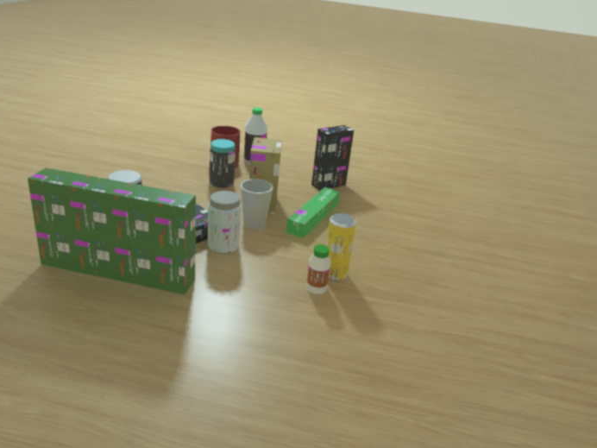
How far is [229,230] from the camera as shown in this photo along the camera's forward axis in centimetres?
112.6

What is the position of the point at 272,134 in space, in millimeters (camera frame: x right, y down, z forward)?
(-90, -306, 1826)

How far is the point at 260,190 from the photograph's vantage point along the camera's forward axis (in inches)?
50.14

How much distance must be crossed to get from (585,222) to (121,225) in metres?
1.207

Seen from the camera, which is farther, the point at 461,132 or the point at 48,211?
the point at 461,132

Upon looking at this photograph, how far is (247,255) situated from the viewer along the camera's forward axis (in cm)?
116.3

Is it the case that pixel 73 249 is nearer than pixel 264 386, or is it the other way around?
pixel 264 386

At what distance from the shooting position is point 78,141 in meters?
1.617

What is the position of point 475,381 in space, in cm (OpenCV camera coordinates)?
(29.5, 26.1, 89.6)

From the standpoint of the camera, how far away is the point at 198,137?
5.688 ft

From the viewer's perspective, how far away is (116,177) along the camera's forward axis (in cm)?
118.3

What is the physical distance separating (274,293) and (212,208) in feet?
0.721

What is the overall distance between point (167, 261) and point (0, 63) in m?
1.775

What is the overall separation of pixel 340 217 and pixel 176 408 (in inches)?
18.65

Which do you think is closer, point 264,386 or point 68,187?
point 264,386

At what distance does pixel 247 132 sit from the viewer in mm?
1535

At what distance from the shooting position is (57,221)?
3.298 feet
